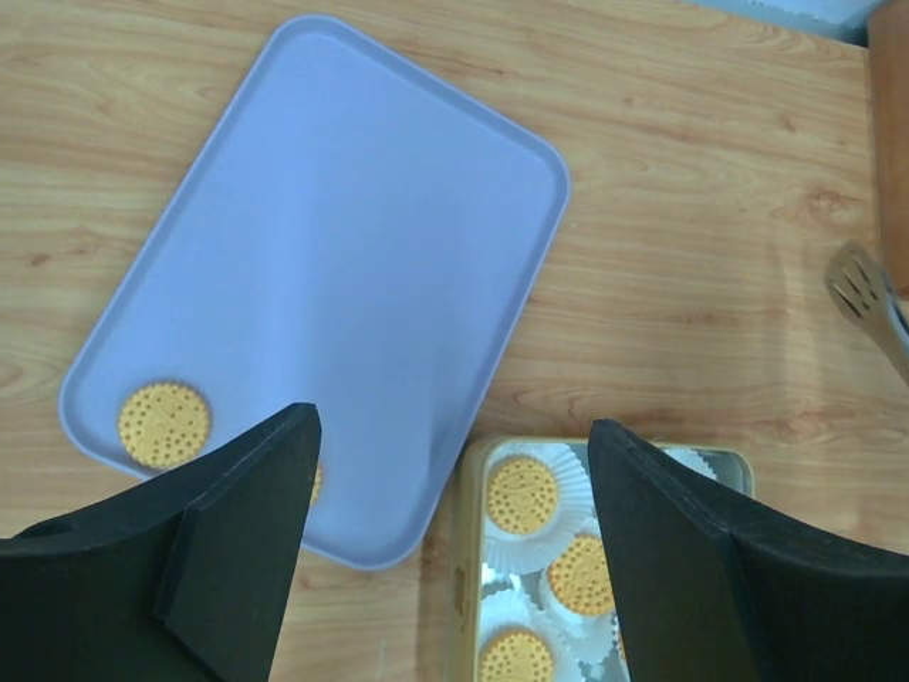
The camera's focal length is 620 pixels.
> Which way would a fan aimed from the white paper cup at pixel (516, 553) at the cookie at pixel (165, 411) push the air, right or left as seen by the camera?
(1) left
(2) right
(1) left
> If the cookie and the white paper cup were accidentally swapped, on which side of the cookie would the white paper cup then be, left or right?
(1) left
(2) right
(1) left
